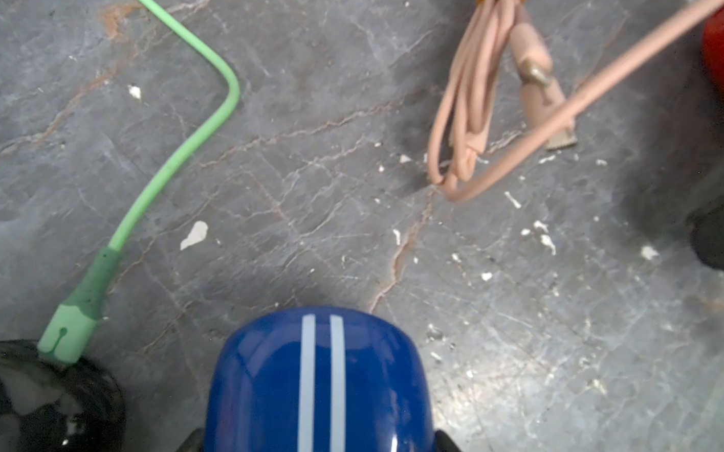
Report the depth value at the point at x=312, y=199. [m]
I'd say 0.123 meters.
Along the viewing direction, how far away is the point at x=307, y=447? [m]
Roughly 0.066 meters.
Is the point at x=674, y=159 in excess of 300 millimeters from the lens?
no
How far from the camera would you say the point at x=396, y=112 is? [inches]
I'd estimate 5.3 inches.
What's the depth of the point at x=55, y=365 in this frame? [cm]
8.2 centimeters from the camera.
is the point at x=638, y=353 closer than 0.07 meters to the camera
no
